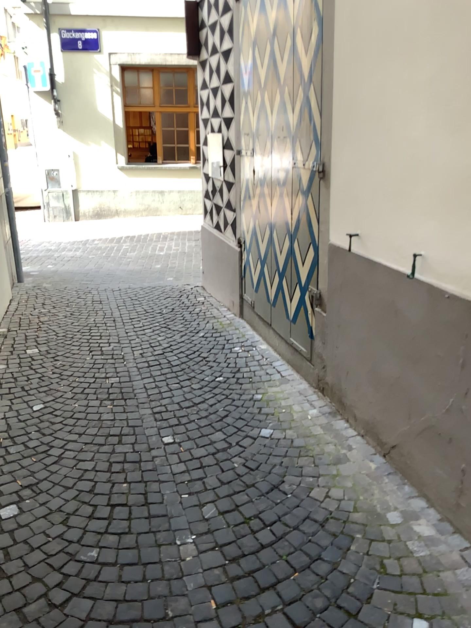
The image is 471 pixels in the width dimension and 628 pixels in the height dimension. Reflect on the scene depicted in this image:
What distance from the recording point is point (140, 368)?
3875 millimetres

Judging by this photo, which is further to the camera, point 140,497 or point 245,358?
point 245,358

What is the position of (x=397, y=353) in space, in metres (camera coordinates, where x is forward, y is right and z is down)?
(2.42, 0.76, 0.21)

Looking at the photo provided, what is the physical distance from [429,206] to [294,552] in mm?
1492

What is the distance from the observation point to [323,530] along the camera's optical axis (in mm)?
2193

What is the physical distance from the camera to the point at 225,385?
11.8 feet

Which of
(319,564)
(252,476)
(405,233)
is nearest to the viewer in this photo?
(319,564)

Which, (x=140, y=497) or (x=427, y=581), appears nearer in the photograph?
(x=427, y=581)

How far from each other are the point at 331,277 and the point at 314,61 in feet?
3.89

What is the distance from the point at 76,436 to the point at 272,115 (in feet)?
7.97

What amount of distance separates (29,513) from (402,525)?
5.24 feet

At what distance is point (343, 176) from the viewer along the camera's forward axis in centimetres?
275

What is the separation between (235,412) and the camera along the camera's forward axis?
3.23m

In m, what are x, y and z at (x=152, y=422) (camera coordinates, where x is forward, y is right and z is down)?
(3.11, -0.49, 0.69)

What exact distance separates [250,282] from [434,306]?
240 cm

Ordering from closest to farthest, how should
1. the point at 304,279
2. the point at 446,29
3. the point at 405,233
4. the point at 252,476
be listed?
the point at 446,29 < the point at 405,233 < the point at 252,476 < the point at 304,279

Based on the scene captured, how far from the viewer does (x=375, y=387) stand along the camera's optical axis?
8.68 ft

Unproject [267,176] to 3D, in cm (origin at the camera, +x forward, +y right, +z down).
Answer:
(378, 24, -95)

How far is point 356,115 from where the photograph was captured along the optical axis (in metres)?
2.54

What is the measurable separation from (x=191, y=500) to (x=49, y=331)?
270 cm

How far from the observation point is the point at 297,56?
306cm

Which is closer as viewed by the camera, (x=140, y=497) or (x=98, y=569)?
(x=98, y=569)

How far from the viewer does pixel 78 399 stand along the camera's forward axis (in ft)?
11.0
